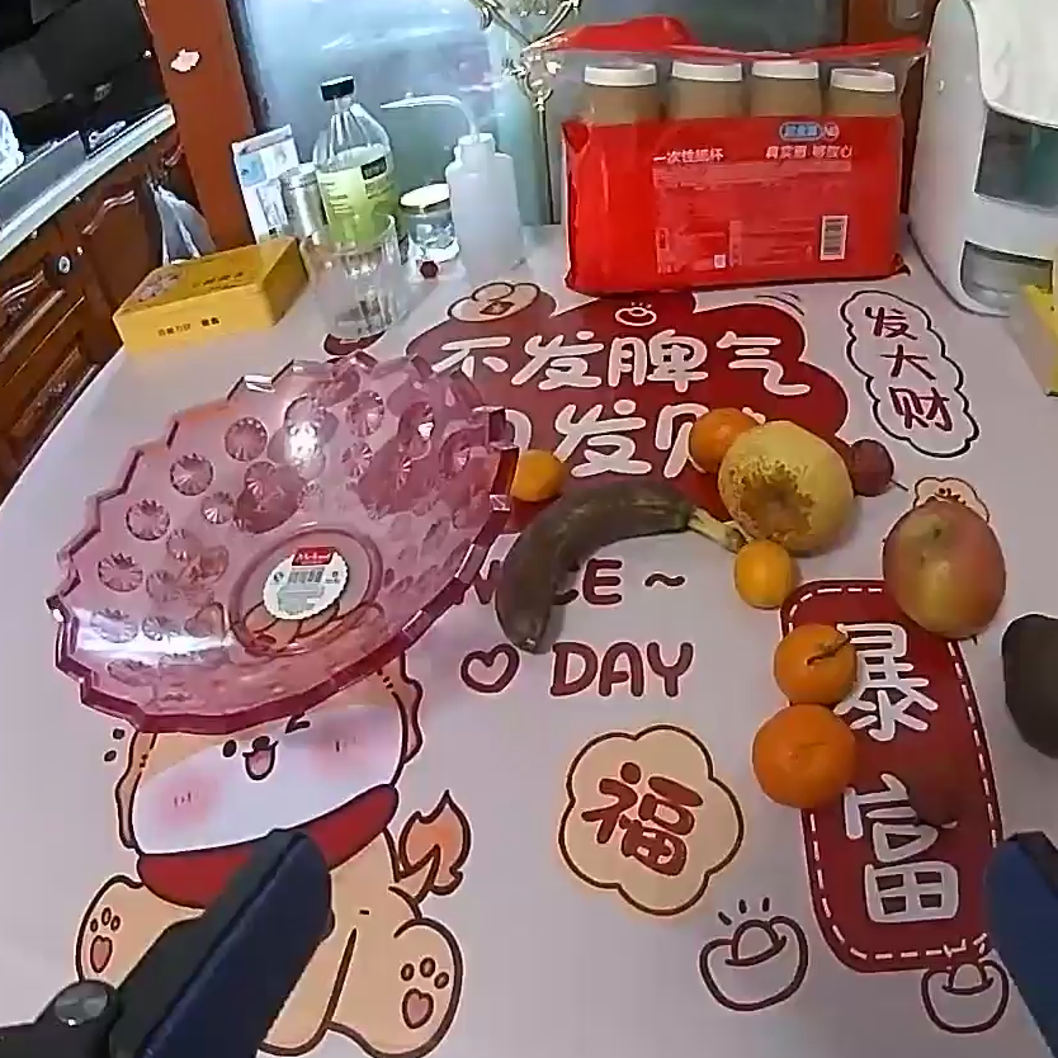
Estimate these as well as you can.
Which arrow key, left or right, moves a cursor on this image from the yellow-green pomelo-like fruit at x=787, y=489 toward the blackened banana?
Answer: left
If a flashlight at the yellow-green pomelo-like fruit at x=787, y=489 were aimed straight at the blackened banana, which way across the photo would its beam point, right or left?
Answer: left
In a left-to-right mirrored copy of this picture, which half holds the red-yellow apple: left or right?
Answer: left
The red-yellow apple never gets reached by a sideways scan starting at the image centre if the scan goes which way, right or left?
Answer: left
